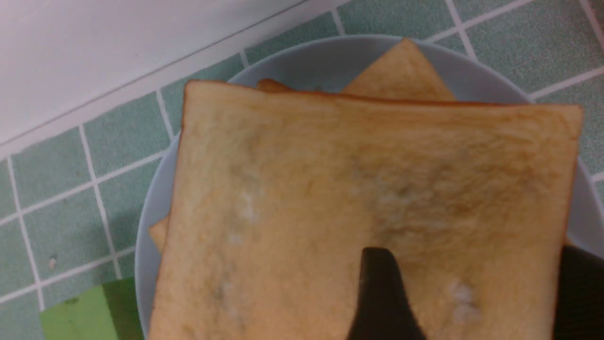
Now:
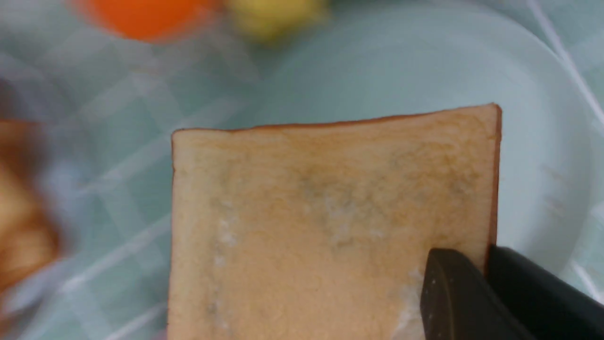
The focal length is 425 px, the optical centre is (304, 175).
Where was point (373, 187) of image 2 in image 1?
moved
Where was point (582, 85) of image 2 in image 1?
out of view
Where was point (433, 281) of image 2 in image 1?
on the gripper
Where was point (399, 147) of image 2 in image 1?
moved
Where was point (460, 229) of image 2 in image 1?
moved
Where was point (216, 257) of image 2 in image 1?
moved
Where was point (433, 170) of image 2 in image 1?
moved
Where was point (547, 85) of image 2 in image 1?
out of view
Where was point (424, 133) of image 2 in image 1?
moved
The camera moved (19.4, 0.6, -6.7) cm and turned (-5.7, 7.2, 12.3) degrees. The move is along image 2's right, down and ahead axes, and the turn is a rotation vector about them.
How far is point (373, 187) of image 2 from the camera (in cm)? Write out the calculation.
In image 1: it moved, so can't triangulate
Depth: about 11.1 cm
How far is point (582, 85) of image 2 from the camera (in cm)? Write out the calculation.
In image 1: out of view, so can't triangulate
Depth: about 23.1 cm
